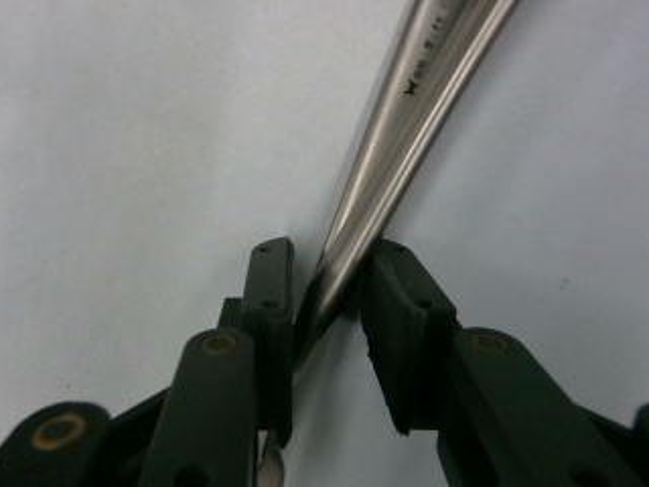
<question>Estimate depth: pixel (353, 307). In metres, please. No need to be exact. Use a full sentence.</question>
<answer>The distance from the camera to pixel (353, 307) is 0.10 m.</answer>
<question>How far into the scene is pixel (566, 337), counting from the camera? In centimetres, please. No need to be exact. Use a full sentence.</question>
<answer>Measured from the camera, pixel (566, 337) is 11 cm away.</answer>
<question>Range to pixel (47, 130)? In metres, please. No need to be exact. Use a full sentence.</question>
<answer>The estimated depth of pixel (47, 130) from the camera is 0.11 m.</answer>
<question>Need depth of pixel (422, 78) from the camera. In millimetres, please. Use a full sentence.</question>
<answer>Pixel (422, 78) appears at a camera distance of 91 mm.</answer>
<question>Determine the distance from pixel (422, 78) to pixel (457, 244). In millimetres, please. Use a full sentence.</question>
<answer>The 3D distance between pixel (422, 78) and pixel (457, 244) comes to 41 mm.</answer>
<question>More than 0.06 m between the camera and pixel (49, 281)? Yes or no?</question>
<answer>Yes</answer>
